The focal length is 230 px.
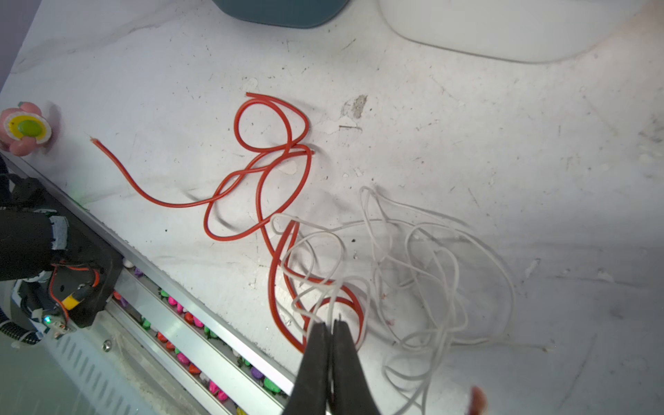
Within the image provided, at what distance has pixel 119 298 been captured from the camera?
22.6 centimetres

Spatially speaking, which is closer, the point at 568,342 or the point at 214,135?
the point at 568,342

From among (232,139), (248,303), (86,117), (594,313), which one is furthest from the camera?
(86,117)

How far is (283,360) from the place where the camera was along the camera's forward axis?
0.547 feet

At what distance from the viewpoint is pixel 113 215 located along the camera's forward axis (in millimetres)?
235

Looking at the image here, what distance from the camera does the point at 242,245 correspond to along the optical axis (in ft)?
0.62

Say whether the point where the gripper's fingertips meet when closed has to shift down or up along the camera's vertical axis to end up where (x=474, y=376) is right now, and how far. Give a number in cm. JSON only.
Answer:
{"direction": "down", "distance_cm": 4.5}

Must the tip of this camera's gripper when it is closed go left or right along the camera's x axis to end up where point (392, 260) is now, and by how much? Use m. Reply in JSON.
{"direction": "right", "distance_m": 0.044}

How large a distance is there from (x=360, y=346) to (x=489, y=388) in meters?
0.07

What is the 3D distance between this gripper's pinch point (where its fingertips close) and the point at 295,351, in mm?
89

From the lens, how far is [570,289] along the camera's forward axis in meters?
0.13

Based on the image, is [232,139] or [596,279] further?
[232,139]

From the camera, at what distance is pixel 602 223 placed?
12.8cm

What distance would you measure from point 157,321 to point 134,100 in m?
0.21

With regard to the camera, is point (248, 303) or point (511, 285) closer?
point (511, 285)

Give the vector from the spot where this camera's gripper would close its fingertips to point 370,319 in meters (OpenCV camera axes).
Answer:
(0.029, 0.023, 0.060)

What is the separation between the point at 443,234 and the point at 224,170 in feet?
0.59

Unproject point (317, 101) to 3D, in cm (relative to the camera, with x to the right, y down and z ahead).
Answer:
(-0.9, -7.4, 18.7)

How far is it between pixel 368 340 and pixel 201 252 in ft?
0.49

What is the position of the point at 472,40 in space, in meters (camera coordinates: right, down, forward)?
(0.089, -0.092, 0.143)

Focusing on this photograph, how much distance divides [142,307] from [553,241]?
0.32 meters

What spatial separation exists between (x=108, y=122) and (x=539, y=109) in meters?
0.39

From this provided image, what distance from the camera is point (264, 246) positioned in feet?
0.60

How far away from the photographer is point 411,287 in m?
0.15

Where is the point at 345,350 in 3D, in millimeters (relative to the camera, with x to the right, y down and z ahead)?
(6, 45, 75)

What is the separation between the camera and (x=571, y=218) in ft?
0.43

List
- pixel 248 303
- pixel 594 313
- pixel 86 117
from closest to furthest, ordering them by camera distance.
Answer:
pixel 594 313
pixel 248 303
pixel 86 117
